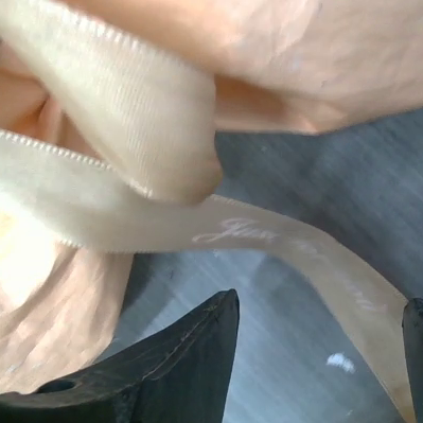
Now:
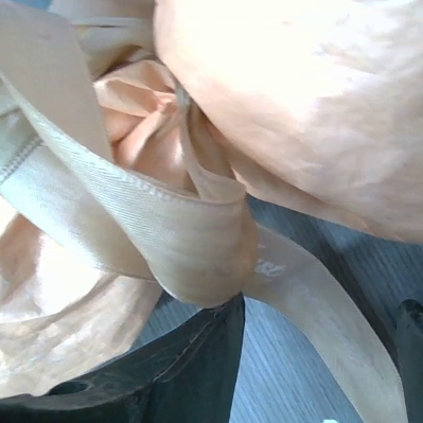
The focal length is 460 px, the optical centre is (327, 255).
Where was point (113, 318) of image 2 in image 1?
[85, 304]
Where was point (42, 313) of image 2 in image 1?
[6, 309]
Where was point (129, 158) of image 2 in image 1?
[53, 122]
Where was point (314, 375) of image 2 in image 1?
[305, 316]
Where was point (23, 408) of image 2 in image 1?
on the gripper
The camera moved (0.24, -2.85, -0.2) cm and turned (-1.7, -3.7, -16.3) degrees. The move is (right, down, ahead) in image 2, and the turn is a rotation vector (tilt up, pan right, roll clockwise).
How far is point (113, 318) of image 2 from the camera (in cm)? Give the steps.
Match in image 1: (85, 304)
Lens distortion: small
Corrected for the turn = (85, 304) rotated by (1.7, 3.7, 16.3) degrees = (120, 226)
Parallax in y = 226 - 318 = -92 px
Pixels from centre = 226 - 255 = -29 px
Depth = (focal length * move down - pixels from centre * move ahead) / parallax = (460 * (-2.85) - (-29) * (-0.2)) / (-92) = (-1311 - 5.8) / (-92) = -1316.8 / (-92) = 14.3 cm
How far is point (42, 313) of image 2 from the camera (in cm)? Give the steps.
Match in image 1: (6, 309)
Lens distortion: small
Corrected for the turn = (6, 309) rotated by (1.7, 3.7, 16.3) degrees = (48, 209)
Parallax in y = 209 - 313 = -104 px
Pixels from centre = 209 - 255 = -46 px
Depth = (focal length * move down - pixels from centre * move ahead) / parallax = (460 * (-2.85) - (-46) * (-0.2)) / (-104) = (-1311 - 9.2) / (-104) = -1320.2 / (-104) = 12.7 cm
